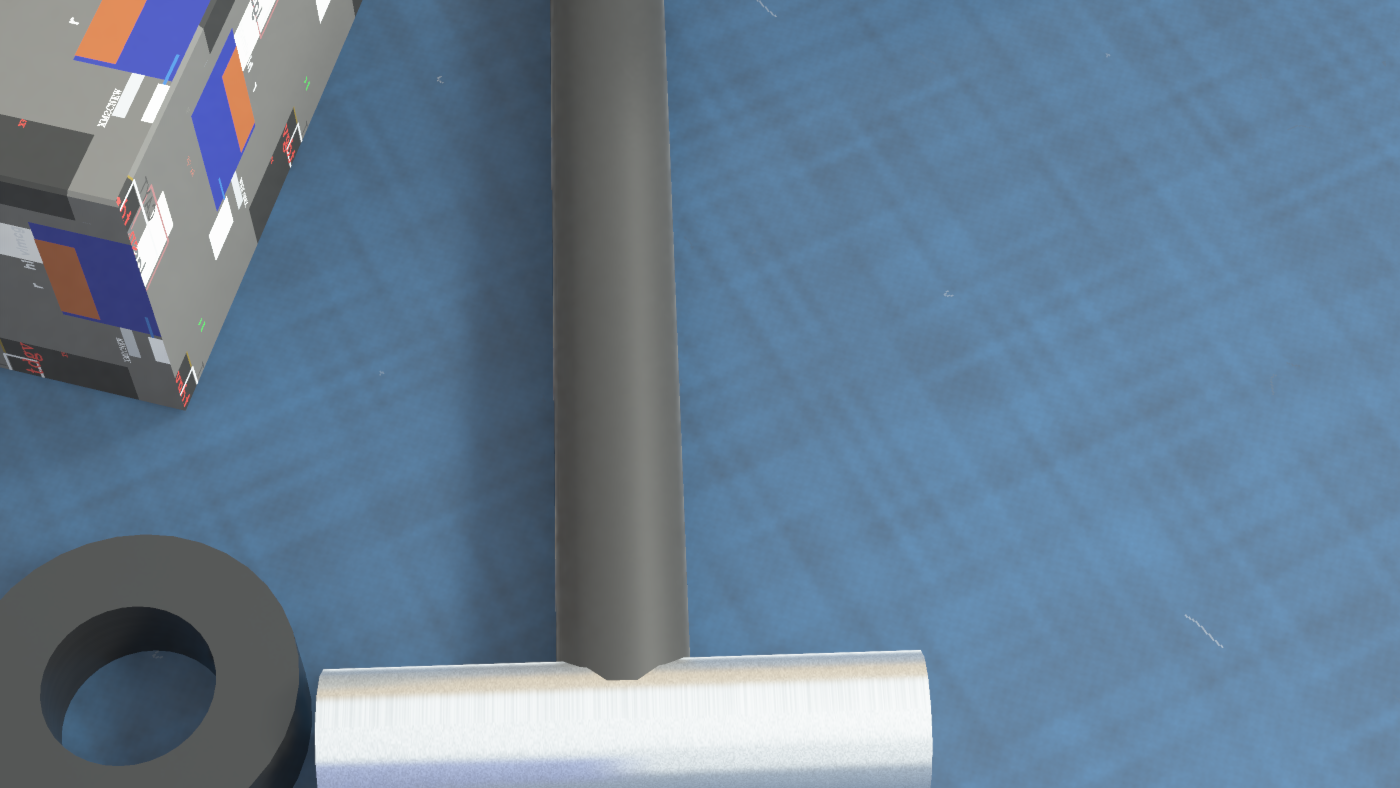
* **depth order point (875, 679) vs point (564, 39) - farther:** Point (564, 39).
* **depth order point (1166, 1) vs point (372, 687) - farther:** Point (1166, 1).
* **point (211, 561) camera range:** 48 cm.
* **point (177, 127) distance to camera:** 47 cm.
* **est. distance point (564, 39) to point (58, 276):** 12 cm.
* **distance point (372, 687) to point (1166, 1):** 25 cm.
